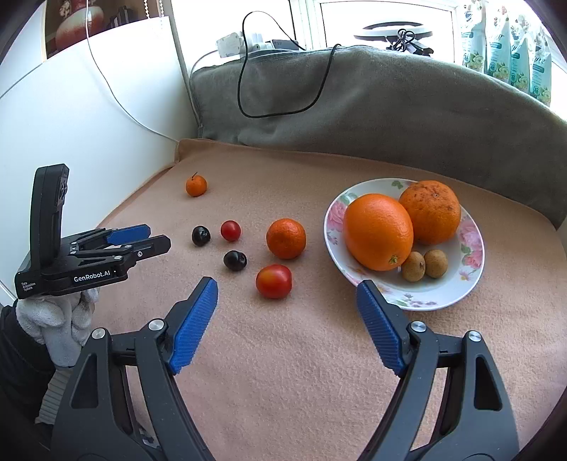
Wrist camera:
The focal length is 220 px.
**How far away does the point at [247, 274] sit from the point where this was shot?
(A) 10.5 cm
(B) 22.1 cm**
(B)

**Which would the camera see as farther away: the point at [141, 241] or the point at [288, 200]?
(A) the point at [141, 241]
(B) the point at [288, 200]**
(B)

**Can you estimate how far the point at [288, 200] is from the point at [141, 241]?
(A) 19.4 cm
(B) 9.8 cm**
(A)

